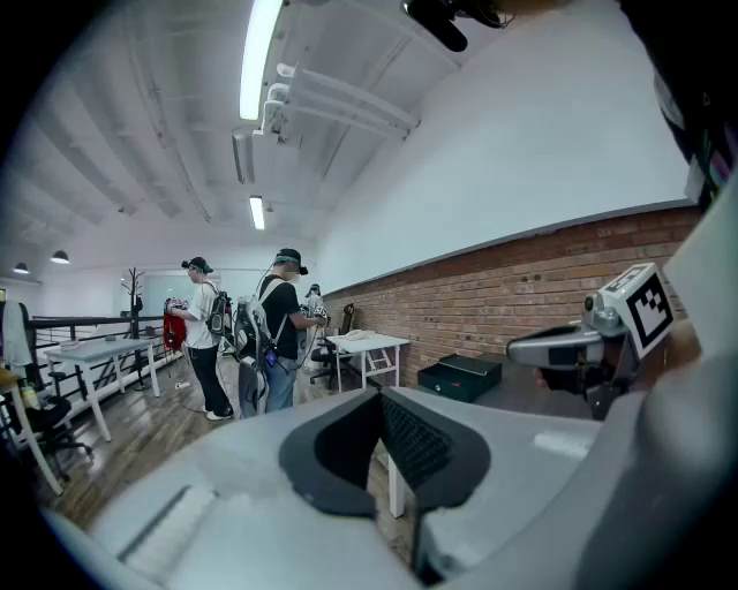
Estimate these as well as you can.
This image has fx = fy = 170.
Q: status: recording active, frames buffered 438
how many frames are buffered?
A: 438 frames are buffered.
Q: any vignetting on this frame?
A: Yes, the corners go dark around the round fisheye view.
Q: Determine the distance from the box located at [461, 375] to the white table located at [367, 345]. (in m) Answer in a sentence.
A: The direct distance between the box located at [461, 375] and the white table located at [367, 345] works out to 0.97 m.
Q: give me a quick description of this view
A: A fisheye view over a gripper's dark jaws into a bright room with a brick and white wall, white tables, and people wearing headgear and backpacks.
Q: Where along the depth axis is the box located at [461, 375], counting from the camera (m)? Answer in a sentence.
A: Seen from the camera, the box located at [461, 375] lies at a depth of 0.62 m.
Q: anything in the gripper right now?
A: No, there's nothing visible between the jaws.
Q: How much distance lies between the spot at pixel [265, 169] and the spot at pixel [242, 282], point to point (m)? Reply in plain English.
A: Straight-line distance, the spot at pixel [265, 169] to the spot at pixel [242, 282]: 3.00 m.
